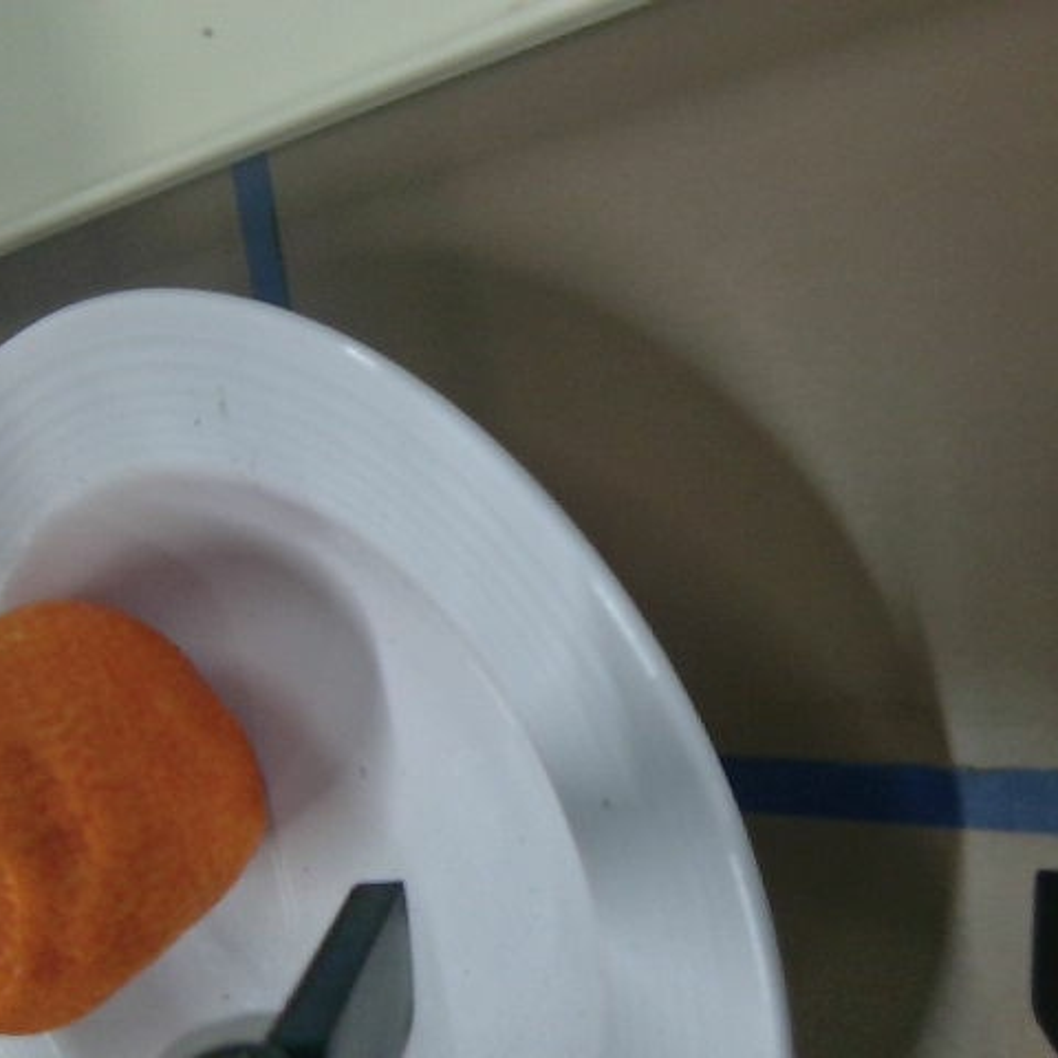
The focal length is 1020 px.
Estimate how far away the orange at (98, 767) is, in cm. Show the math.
Physical span ≈ 7.2 cm
Edges: (98, 607), (98, 1003)
Span in pixels = 1003 - 607 = 396 px
Distance = focal length · physical span / span in pixels = 1020 · 7.2 / 396 = 18.5 cm
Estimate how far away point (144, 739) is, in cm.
18.8
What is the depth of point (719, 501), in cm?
16.1
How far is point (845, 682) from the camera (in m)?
0.156
